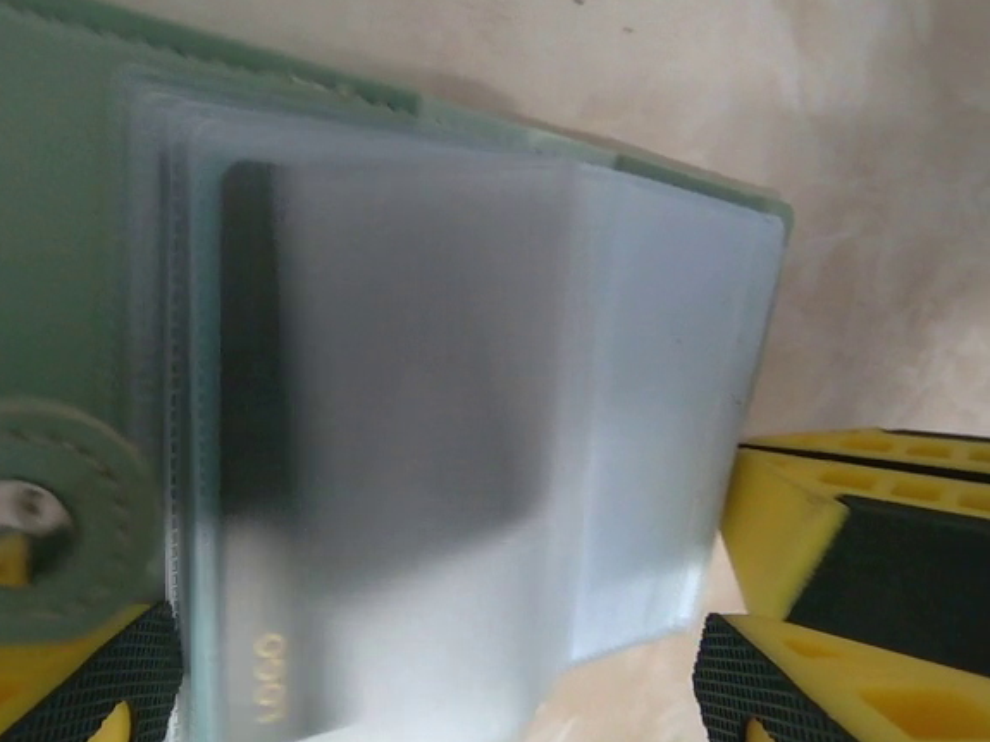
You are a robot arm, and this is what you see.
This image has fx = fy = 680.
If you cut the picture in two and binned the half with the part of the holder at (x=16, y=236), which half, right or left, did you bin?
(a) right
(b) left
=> (b)
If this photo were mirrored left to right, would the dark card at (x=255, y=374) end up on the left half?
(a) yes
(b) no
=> (b)
